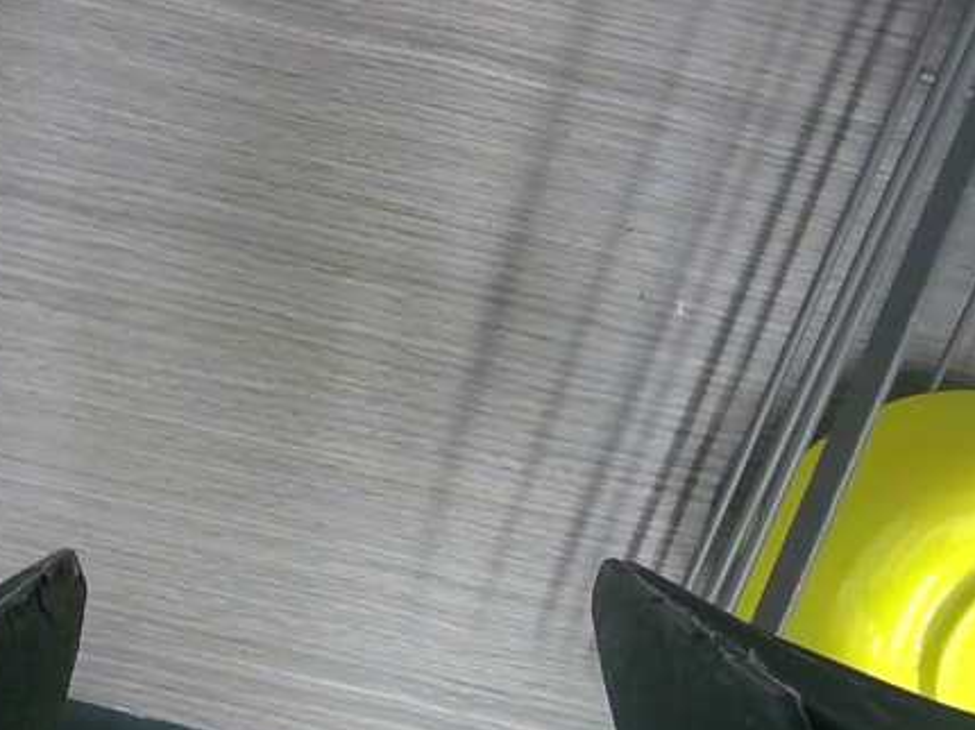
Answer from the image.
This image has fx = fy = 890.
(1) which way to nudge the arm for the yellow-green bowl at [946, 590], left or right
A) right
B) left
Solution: A
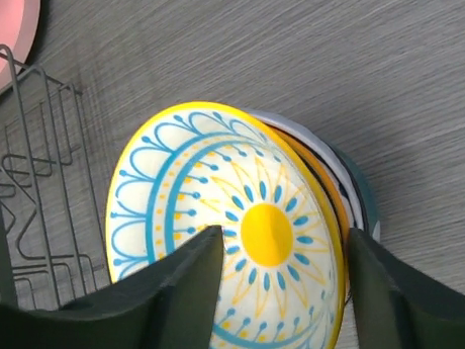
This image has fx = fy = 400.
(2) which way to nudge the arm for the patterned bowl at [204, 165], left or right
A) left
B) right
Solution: A
